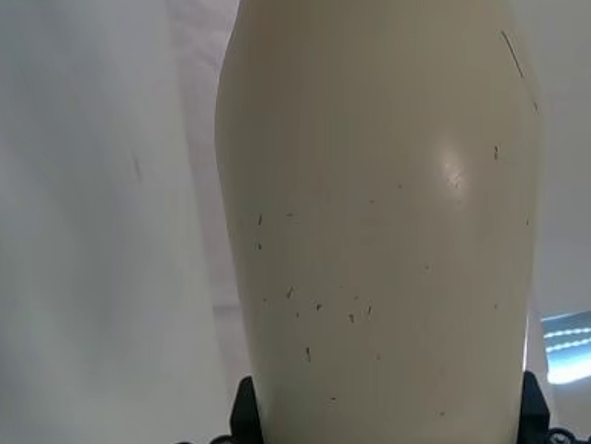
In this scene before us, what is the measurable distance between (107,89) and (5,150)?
141 millimetres

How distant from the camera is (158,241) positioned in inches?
15.92

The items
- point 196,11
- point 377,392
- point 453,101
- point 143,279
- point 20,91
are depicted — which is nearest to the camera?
point 453,101

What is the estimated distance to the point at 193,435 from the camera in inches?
16.21

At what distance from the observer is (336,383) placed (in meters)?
0.124

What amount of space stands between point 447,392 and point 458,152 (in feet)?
0.174

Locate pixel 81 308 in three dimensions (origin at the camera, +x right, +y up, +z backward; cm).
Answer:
(-8.7, -3.5, -26.0)

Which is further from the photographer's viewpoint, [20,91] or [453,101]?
[20,91]

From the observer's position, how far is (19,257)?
21.4 cm

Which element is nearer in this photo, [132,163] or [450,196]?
[450,196]

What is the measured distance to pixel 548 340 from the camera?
79.6 centimetres

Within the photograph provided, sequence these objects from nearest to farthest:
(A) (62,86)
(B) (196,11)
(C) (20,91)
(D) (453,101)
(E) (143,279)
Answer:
(D) (453,101)
(C) (20,91)
(A) (62,86)
(E) (143,279)
(B) (196,11)

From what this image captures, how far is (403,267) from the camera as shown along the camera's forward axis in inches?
4.24

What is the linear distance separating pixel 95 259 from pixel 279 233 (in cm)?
19.6

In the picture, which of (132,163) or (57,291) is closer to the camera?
(57,291)

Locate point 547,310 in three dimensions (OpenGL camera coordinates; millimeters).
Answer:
(338, -119, -781)

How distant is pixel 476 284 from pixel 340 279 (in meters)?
0.026

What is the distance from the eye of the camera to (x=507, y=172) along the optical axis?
0.105 m

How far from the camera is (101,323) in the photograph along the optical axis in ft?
0.915

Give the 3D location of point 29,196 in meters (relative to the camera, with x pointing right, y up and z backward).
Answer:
(-0.096, 0.009, -0.230)

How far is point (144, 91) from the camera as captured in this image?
1.439 feet

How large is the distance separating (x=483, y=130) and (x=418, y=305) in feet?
0.113

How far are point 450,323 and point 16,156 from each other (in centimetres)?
17.4
